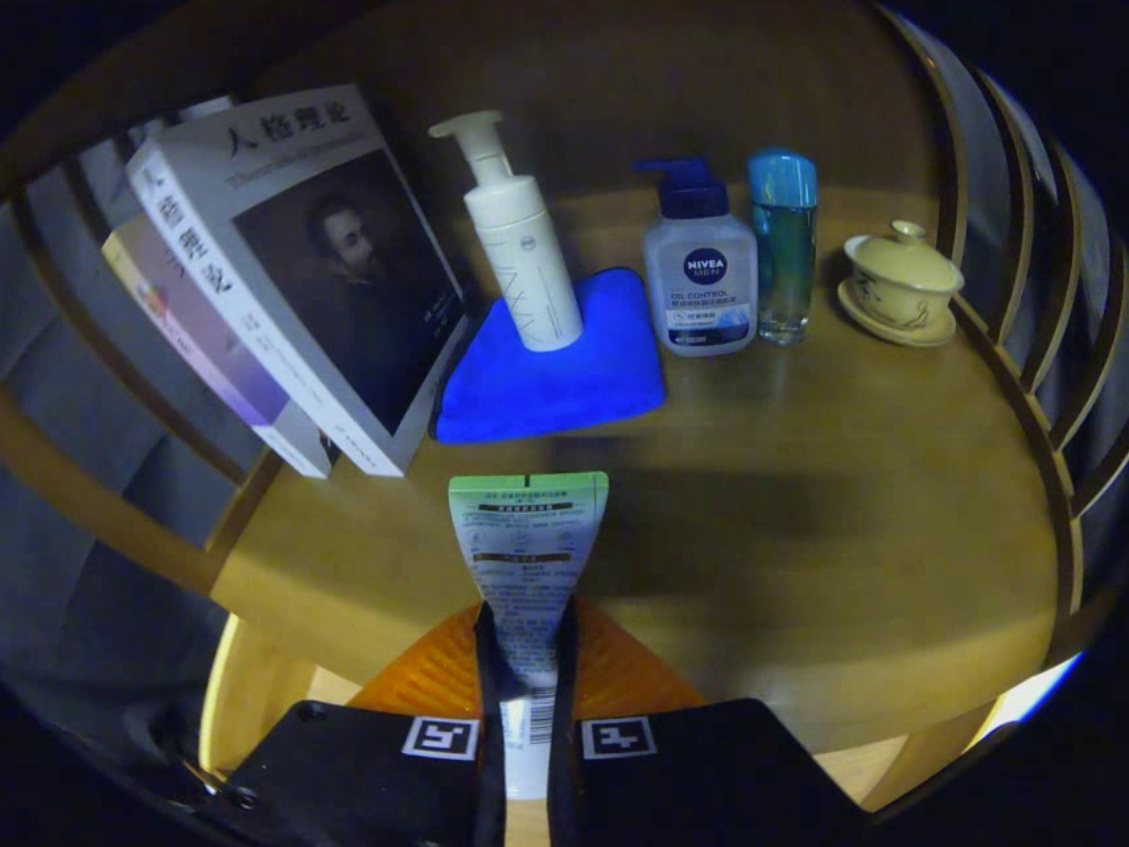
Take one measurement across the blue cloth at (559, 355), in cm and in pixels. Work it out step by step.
Physical size: about 12.8 cm
Edge pixels: (449, 379), (654, 335)
Size in pixels = sqrt((654 - 449)^2 + (379 - 335)^2) = 210 px
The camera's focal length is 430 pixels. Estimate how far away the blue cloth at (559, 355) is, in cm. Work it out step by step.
Distance from the camera = focal length * physical size / size in pixels = 430 * 12.8 / 210 = 26.2 cm
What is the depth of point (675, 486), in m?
0.20
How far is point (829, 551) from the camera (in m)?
0.15
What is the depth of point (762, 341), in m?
0.24
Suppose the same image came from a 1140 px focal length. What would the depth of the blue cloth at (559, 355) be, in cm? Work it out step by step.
Distance from the camera = focal length * physical size / size in pixels = 1140 * 12.8 / 210 = 69.5 cm
